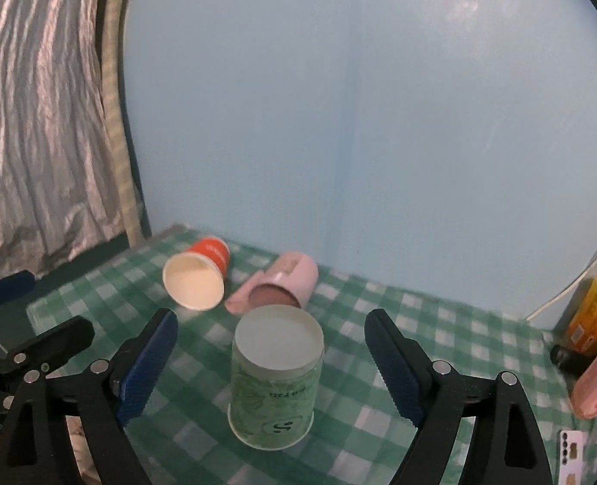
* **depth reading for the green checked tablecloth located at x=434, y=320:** 38 centimetres
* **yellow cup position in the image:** Not in the image
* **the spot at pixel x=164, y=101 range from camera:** 47 centimetres
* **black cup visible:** N
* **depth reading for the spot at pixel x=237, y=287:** 41 centimetres
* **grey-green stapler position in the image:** Grey-green stapler not visible
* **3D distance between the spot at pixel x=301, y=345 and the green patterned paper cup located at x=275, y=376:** 3 centimetres
